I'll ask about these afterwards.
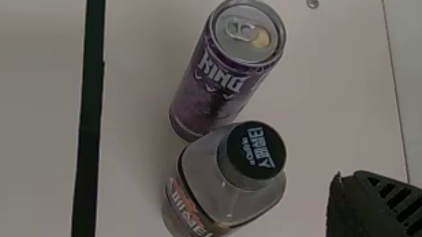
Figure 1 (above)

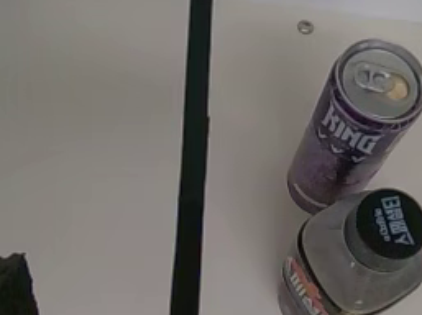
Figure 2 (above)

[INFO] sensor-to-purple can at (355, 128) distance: 37cm
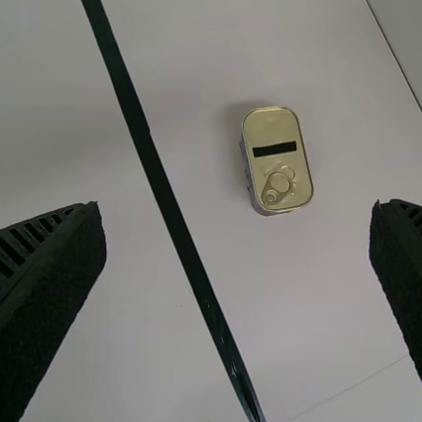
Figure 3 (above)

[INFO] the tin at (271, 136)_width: 6cm
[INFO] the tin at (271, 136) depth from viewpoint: 37cm
